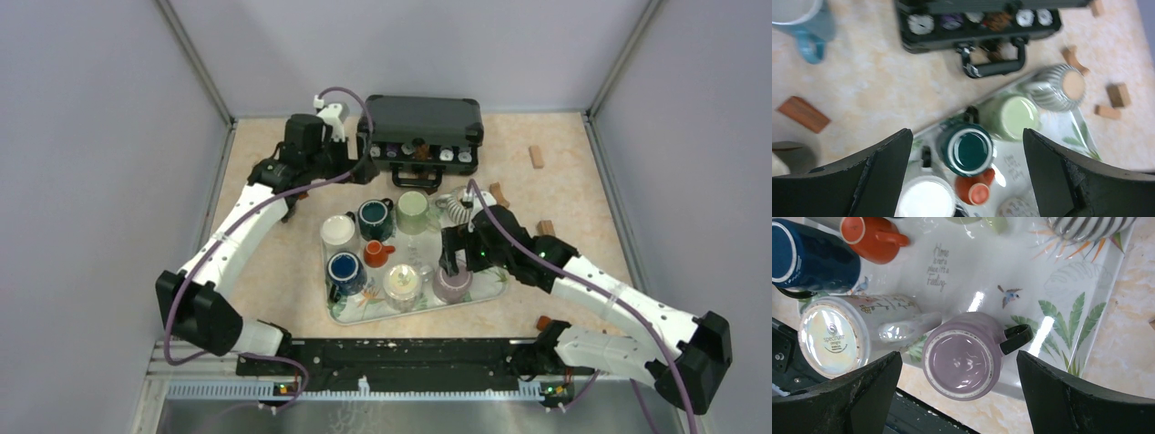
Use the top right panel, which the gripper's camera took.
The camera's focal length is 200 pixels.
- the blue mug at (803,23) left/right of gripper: left
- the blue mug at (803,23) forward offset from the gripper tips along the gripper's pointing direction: 15.3 centimetres
